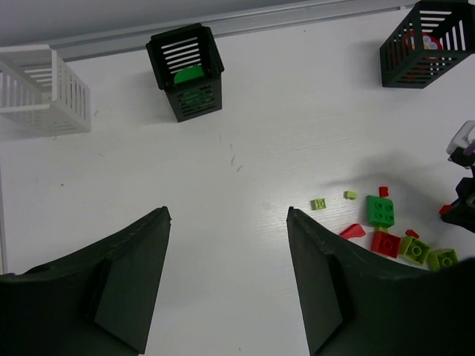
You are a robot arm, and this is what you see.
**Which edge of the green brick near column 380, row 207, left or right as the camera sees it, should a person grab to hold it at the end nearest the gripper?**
Left

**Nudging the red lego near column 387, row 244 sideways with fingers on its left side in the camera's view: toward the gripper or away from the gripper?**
Away from the gripper

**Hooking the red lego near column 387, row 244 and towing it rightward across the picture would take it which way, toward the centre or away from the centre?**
Away from the centre

